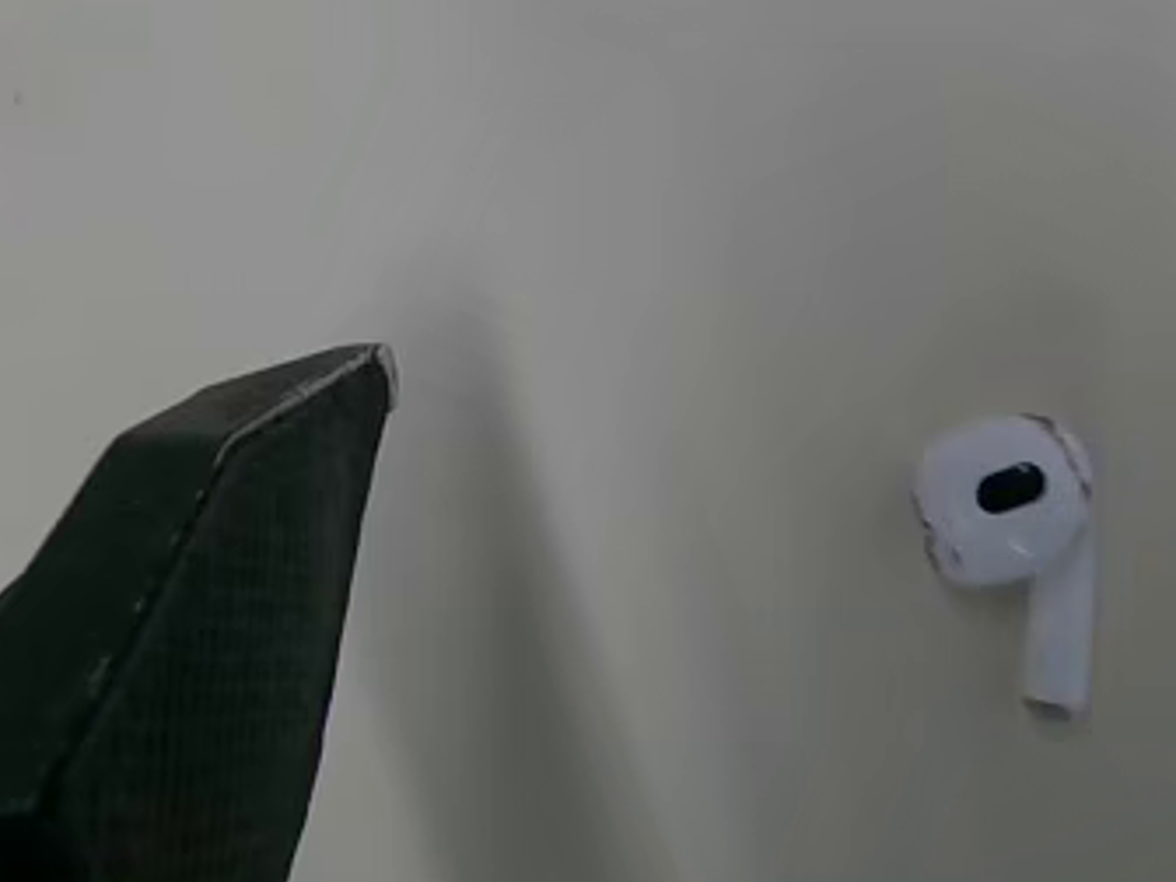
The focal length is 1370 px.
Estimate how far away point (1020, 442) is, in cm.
13.0
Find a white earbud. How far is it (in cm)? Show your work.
Location: (1002, 491)
Opposite edges: (944, 574), (1094, 564)
Apparent span = sqrt((1094 - 944)^2 + (574 - 564)^2) = 150 px
Real span ≈ 1.5 cm
Distance from the camera = focal length * real span / apparent span = 1370 * 1.5 / 150 = 13.7 cm
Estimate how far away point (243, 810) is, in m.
0.072
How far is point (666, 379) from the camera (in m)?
0.130
